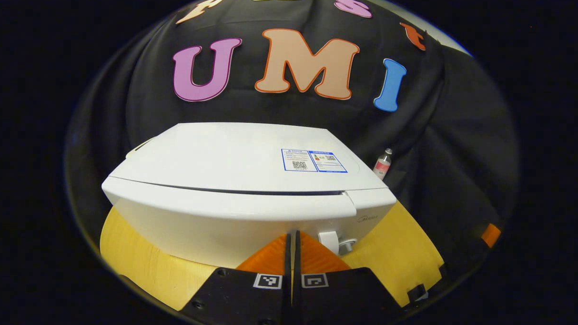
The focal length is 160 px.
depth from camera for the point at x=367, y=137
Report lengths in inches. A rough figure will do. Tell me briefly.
The point at x=367, y=137 has a depth from the camera of 26 inches.
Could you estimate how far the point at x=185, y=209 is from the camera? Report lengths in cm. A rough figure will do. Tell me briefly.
The depth of the point at x=185, y=209 is 11 centimeters.
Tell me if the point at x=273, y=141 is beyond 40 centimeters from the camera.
no
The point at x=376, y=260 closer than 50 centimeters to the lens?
yes
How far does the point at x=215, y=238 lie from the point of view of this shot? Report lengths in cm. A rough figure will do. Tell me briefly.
Measured from the camera, the point at x=215, y=238 is 14 centimeters away.
